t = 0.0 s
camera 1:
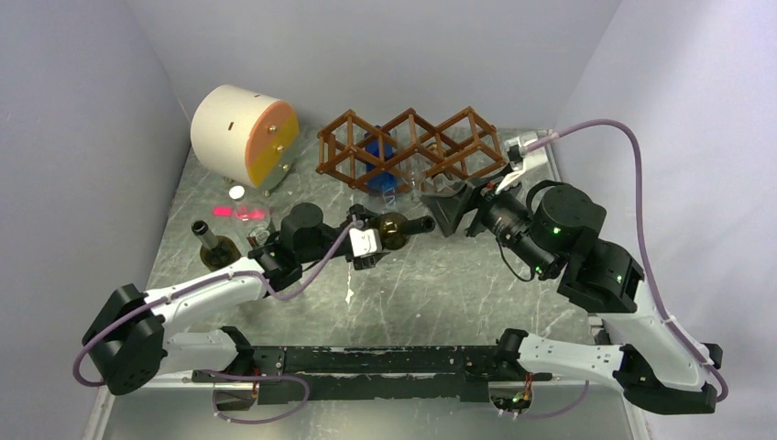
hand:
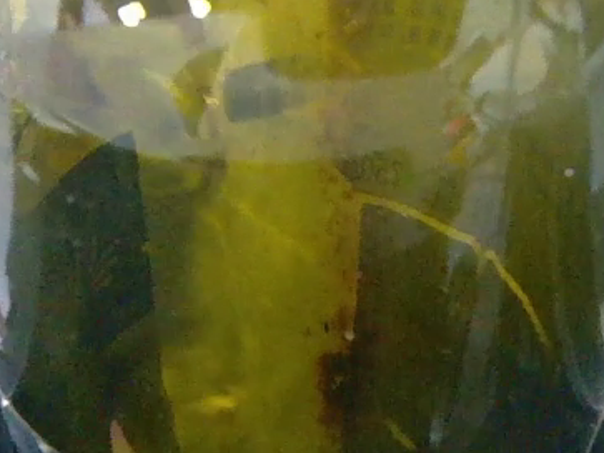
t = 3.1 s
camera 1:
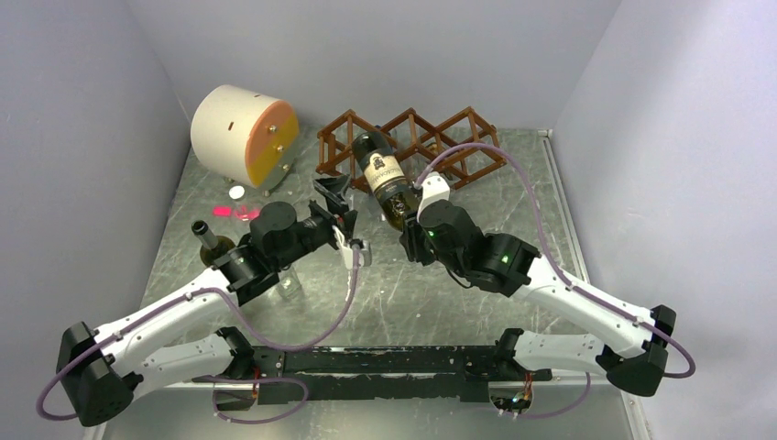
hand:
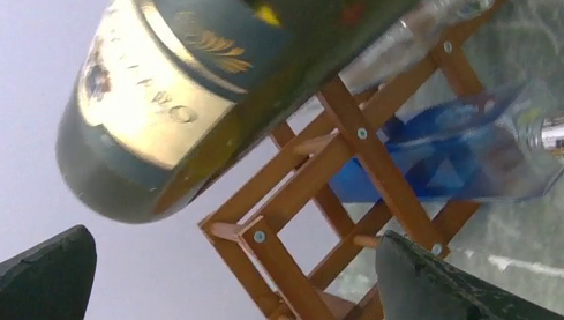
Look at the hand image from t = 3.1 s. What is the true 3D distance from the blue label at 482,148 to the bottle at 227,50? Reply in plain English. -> The Euclidean distance from the blue label at 482,148 to the bottle at 227,50 measures 24.2 centimetres.
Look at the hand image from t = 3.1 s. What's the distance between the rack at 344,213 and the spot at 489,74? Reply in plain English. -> The direct distance between the rack at 344,213 and the spot at 489,74 works out to 18.2 centimetres.
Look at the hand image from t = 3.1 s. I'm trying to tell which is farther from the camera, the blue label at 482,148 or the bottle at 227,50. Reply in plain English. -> Between the blue label at 482,148 and the bottle at 227,50, the more distant from the lens is the blue label.
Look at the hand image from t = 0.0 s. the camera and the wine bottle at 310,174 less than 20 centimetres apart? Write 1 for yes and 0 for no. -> 1
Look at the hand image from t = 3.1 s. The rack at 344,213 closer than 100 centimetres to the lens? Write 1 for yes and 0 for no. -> 1
